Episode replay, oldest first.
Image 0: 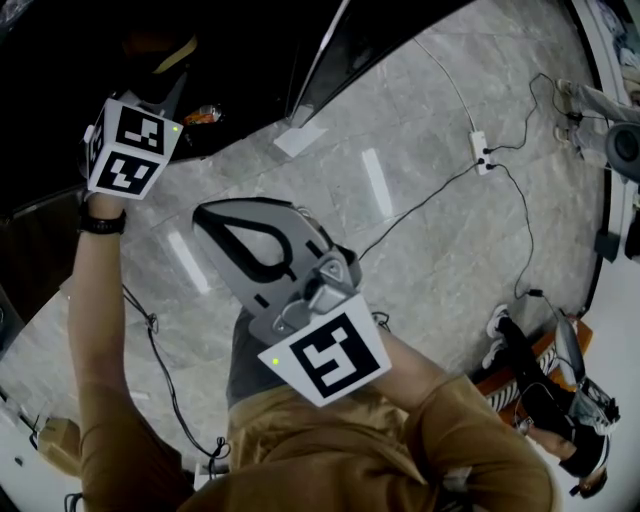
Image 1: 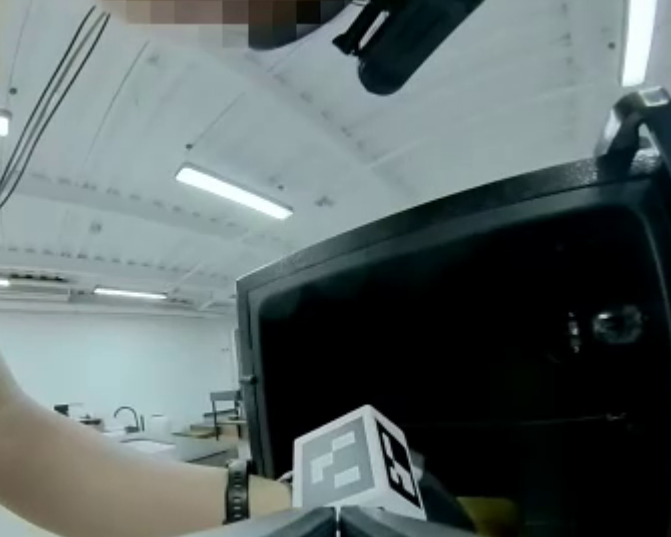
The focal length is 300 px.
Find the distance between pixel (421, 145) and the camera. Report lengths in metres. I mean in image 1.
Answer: 3.03 metres
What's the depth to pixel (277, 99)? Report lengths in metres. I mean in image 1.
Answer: 2.03 metres
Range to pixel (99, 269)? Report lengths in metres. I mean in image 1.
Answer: 3.78 metres
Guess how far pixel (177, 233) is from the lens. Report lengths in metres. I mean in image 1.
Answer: 3.76 metres
